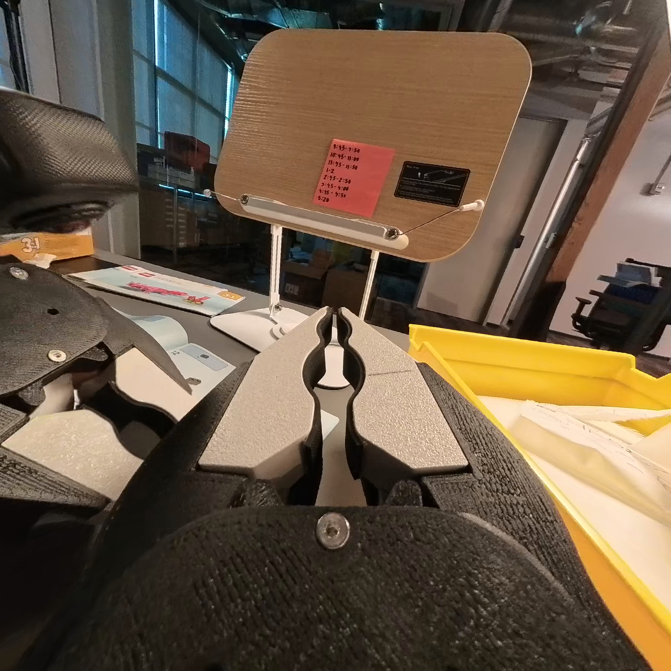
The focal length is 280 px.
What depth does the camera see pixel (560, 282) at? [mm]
2323 mm.
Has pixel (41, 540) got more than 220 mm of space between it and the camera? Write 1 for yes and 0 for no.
0
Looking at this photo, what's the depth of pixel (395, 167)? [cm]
31 cm.
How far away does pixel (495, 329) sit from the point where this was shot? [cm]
375 cm.
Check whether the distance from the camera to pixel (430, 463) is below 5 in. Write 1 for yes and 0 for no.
1
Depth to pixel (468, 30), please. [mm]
2339 mm.
